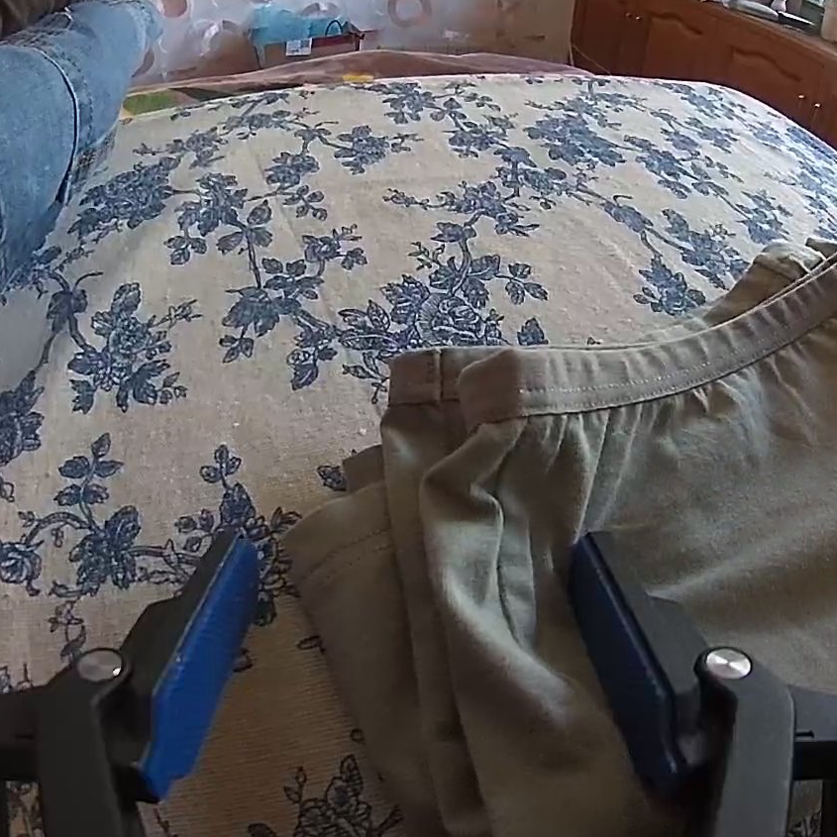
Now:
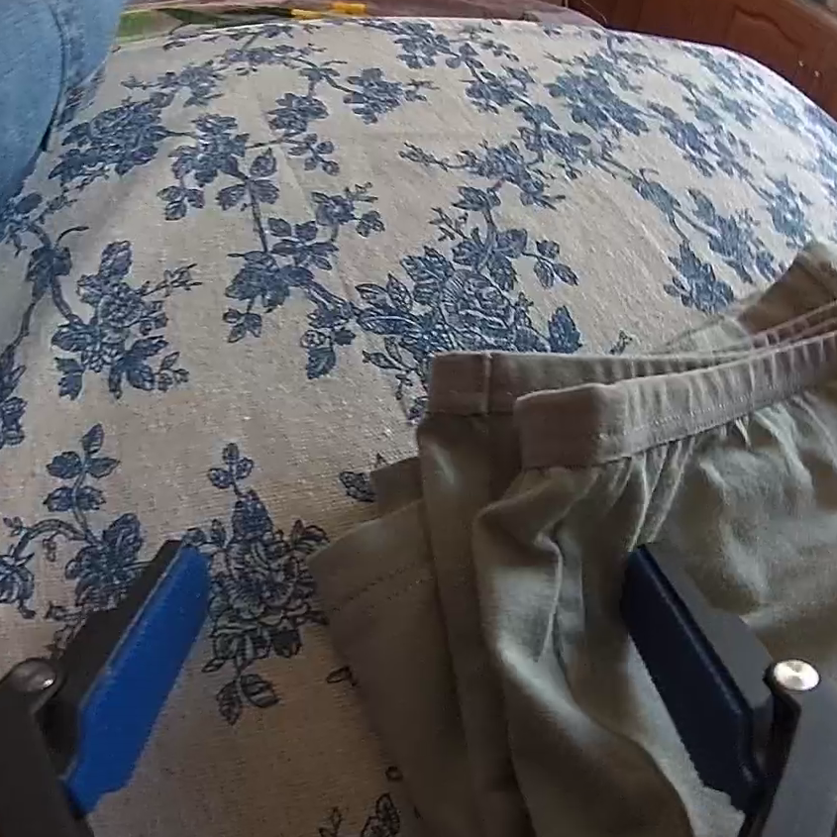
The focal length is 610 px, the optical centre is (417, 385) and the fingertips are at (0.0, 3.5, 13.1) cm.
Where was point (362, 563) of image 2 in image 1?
[327, 534]
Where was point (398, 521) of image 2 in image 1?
[361, 497]
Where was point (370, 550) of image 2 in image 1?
[335, 523]
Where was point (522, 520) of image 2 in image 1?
[459, 475]
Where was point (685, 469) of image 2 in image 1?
[636, 438]
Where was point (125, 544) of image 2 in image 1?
[124, 531]
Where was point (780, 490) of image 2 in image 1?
[741, 457]
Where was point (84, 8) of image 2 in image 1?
[92, 78]
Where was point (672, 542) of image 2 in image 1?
[627, 507]
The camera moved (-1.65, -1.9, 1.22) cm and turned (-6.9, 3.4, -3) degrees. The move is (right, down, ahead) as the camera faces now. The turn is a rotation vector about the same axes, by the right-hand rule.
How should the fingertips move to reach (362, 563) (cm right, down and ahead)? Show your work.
Match in image 1: (327, 534)
Lens distortion: small
Corrected for the turn = (327, 534) rotated by (6.9, -3.4, 3) degrees = (286, 453)
Shift in y = 453 - 563 = -110 px
Pixels from centre = 453 - 385 = 68 px
Depth = (focal length · move down - pixels from centre · move ahead) / shift = (610 · (-1.9) - 68 · 1.22) / (-110) = (-1159 - 82.96) / (-110) = -1241.96 / (-110) = 11.3 cm
Right of the camera = (x - centre x) · depth / focal length = (362 - 417) · 11.3 / 610 = -1.0 cm
Down from the camera = (y - centre y) · depth / focal length = (563 - 385) · 11.3 / 610 = 3.3 cm
Offset = (right, down, depth) - fingertips = (-1.0, 3.3, 11.3) - (0.0, 3.5, 13.1) = (-1.0, -0.2, -1.8) cm
Is that point where the fingertips would close? yes
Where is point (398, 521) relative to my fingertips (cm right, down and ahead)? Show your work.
Match in image 1: (361, 497)
Lens distortion: small
Corrected for the turn = (361, 497) rotated by (6.9, -3.4, 3) degrees = (321, 419)
Shift in y = 419 - 521 = -102 px
Pixels from centre = 419 - 385 = 34 px
Depth = (focal length · move down - pixels from centre · move ahead) / shift = (610 · (-1.9) - 34 · 1.22) / (-102) = (-1159 - 41.48) / (-102) = -1200.48 / (-102) = 11.8 cm
Right of the camera = (x - centre x) · depth / focal length = (398 - 417) · 11.8 / 610 = -0.4 cm
Down from the camera = (y - centre y) · depth / focal length = (521 - 385) · 11.8 / 610 = 2.6 cm
Offset = (right, down, depth) - fingertips = (-0.4, 2.6, 11.8) - (0.0, 3.5, 13.1) = (-0.4, -0.9, -1.3) cm
Is that point where the fingertips would close? maybe
